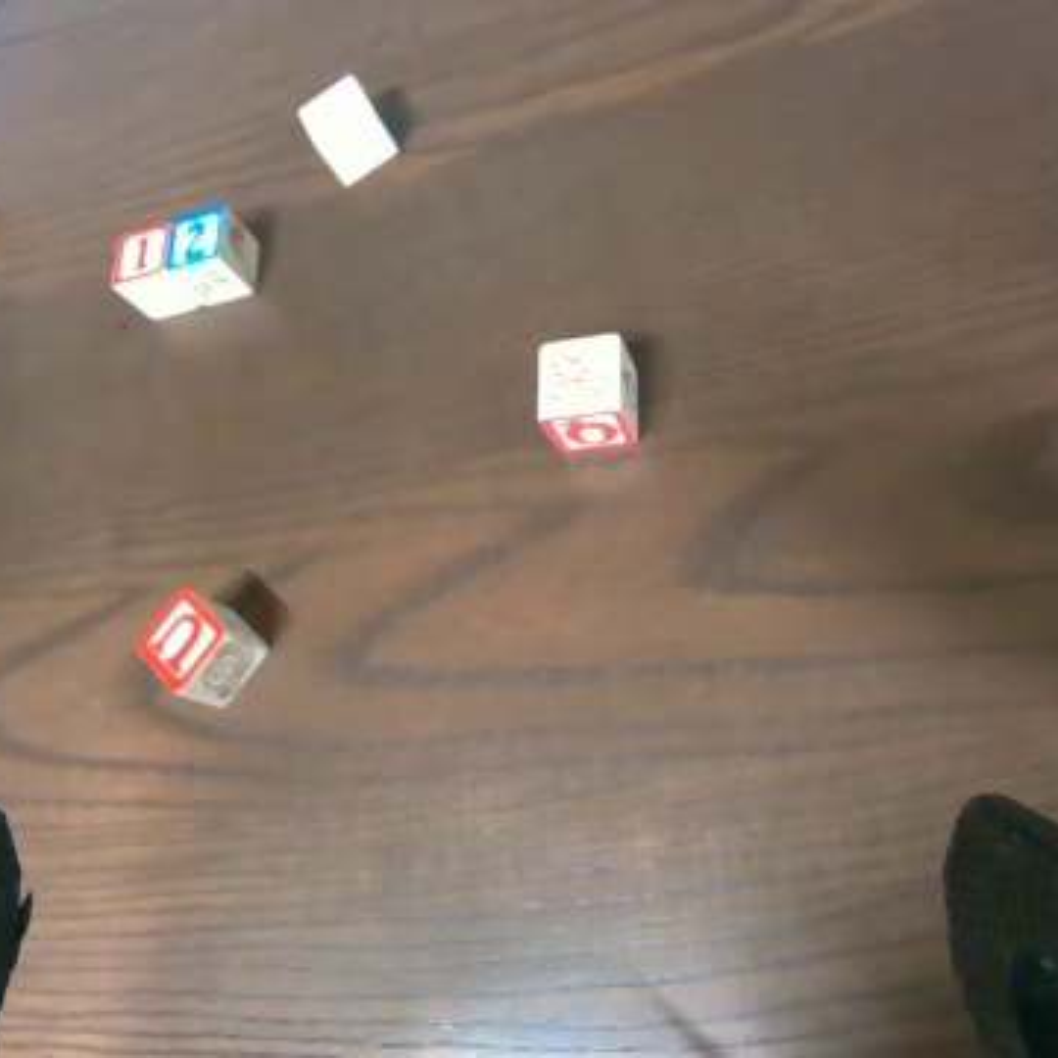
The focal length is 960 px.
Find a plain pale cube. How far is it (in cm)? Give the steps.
Pixel: (348, 133)
Endpoints: (324, 95), (373, 168)
Size in pixels = √((373 - 324)² + (168 - 95)²) = 88 px
Physical size ≈ 3.8 cm
Distance from the camera = focal length × physical size / size in pixels = 960 × 3.8 / 88 = 41.5 cm
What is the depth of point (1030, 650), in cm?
27.8
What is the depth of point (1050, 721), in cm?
27.0
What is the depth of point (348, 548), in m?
0.378
